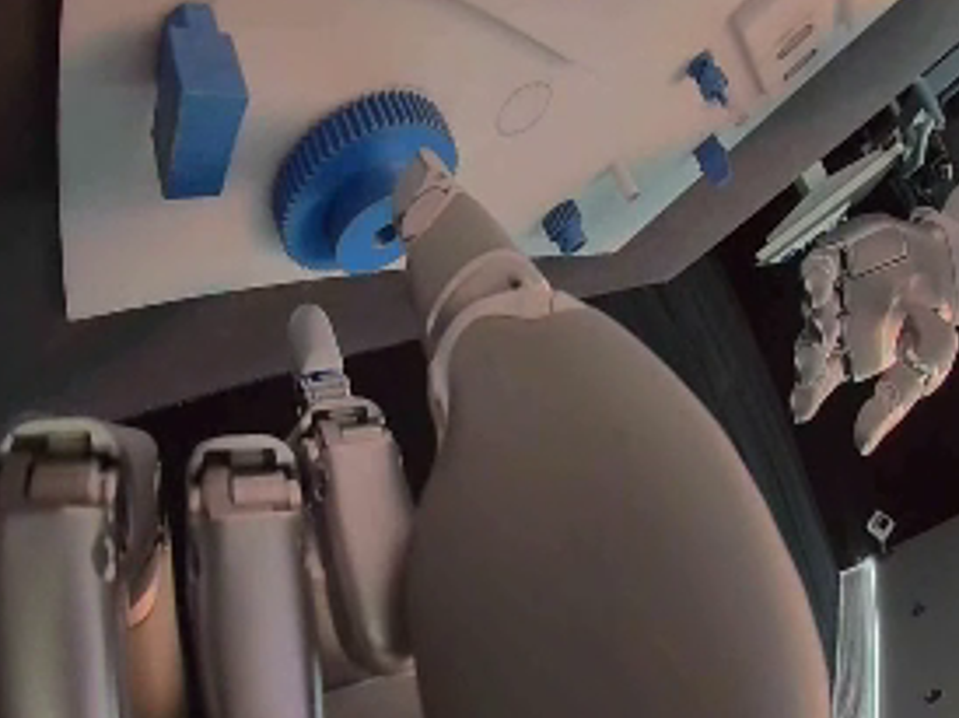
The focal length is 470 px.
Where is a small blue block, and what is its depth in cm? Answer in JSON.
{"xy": [197, 99], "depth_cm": 6.5}
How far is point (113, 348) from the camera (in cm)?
14.6
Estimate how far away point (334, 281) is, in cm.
19.8
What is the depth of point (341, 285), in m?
0.20
